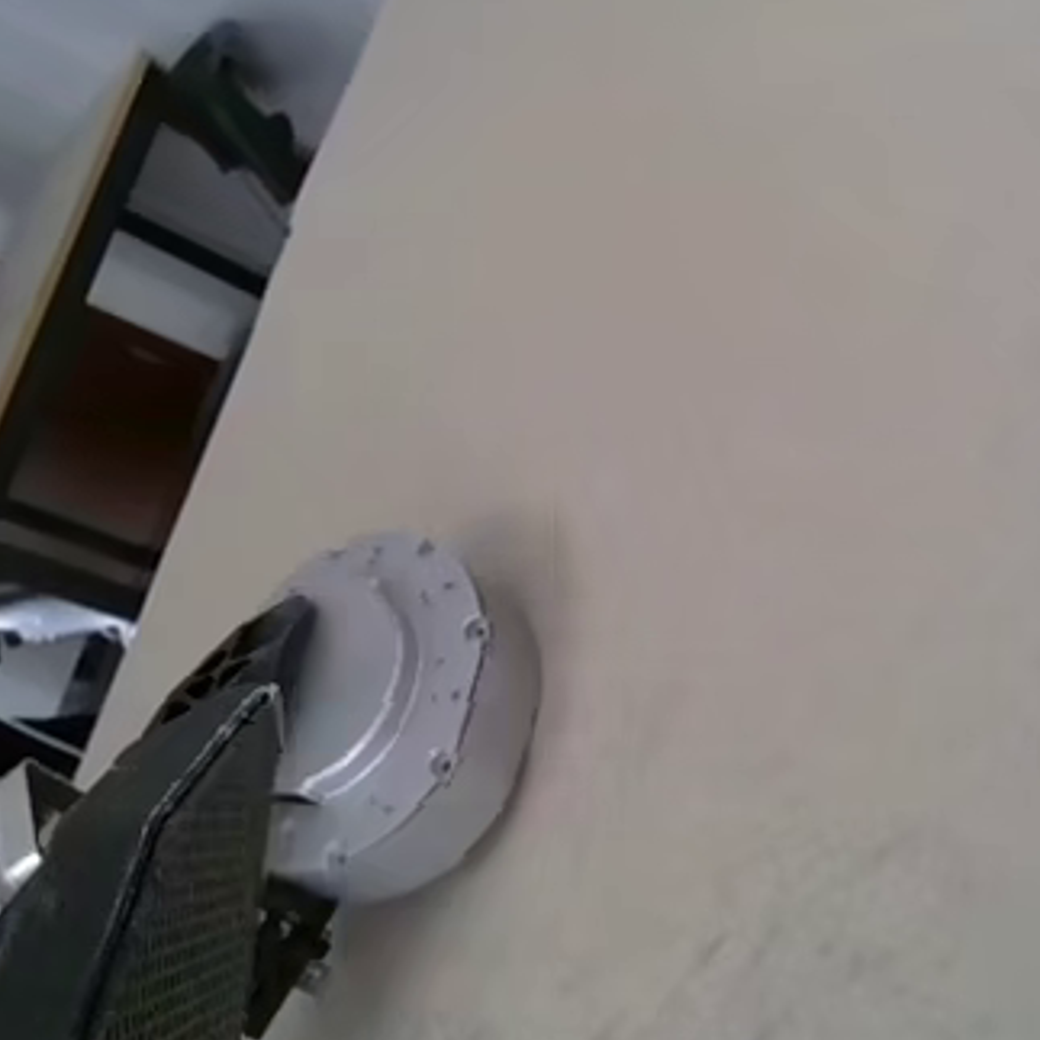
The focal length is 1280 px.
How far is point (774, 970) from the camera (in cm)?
21.9
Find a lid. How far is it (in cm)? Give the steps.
Position in the image: (368, 690)
Edge pixels: (395, 896), (417, 536)
Size in pixels = sqrt((417 - 395)^2 + (896 - 536)^2) = 361 px
Actual size ≈ 8.7 cm
Distance = focal length * actual size / size in pixels = 1280 * 8.7 / 361 = 30.8 cm
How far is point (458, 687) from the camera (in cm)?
29.1
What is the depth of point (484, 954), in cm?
28.7
